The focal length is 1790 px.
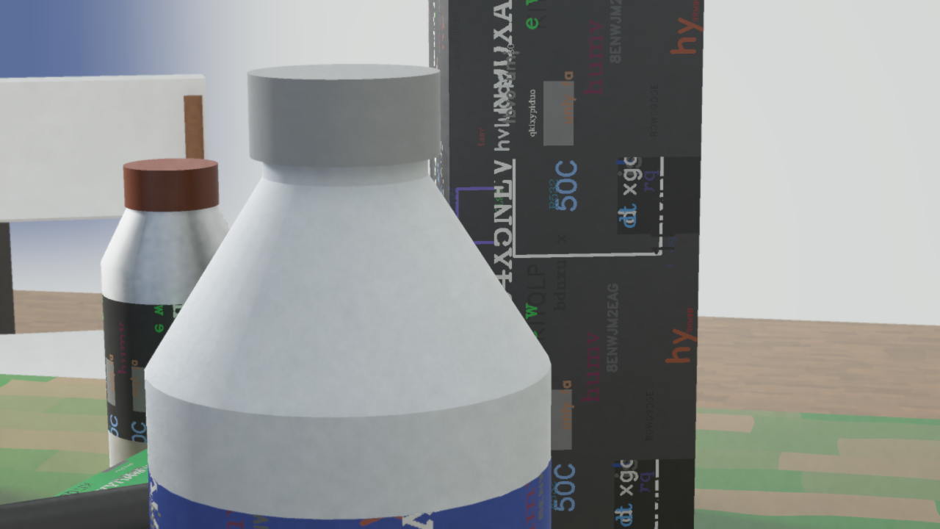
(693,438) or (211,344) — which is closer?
(211,344)

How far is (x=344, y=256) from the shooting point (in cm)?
26.5

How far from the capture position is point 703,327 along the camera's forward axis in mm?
4829

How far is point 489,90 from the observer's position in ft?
1.399

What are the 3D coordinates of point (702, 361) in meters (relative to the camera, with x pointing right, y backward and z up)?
(0.579, -4.457, -0.240)

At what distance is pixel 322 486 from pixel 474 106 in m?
0.185

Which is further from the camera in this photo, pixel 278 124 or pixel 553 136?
pixel 553 136

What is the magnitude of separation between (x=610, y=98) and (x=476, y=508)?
0.601ft

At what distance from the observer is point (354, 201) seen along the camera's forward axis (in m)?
0.268

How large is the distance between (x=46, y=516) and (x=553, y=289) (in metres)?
0.140

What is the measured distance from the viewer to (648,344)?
0.441 m

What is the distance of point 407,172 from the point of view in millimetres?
273

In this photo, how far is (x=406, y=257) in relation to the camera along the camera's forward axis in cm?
26.7

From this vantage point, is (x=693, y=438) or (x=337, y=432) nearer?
(x=337, y=432)

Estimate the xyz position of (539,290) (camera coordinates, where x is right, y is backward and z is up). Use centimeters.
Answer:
(1.7, -43.7, -0.6)

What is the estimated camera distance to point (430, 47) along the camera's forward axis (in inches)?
20.11

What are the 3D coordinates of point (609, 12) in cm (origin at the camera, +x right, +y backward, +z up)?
(3.3, -42.5, 6.0)

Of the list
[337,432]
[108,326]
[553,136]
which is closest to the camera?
[337,432]

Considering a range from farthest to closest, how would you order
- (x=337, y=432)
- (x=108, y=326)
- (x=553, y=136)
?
(x=108, y=326)
(x=553, y=136)
(x=337, y=432)

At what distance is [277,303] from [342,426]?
2.2cm

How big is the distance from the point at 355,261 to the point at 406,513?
3.8 centimetres

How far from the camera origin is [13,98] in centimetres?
265.5
